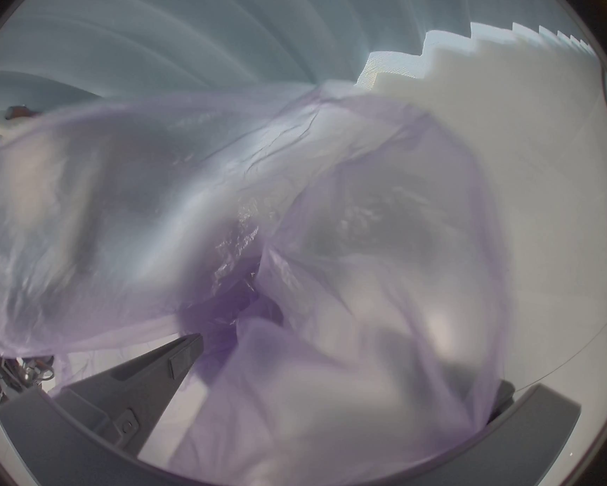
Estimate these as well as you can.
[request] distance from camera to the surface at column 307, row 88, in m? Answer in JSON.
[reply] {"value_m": 0.398}
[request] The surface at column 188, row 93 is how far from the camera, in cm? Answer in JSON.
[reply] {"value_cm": 31.5}
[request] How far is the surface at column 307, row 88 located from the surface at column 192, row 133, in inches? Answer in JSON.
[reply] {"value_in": 12.5}
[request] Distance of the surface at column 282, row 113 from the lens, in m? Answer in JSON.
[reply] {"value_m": 0.411}
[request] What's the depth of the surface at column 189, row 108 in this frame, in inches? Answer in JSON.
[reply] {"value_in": 13.1}
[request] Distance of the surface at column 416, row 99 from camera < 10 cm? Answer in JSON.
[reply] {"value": false}
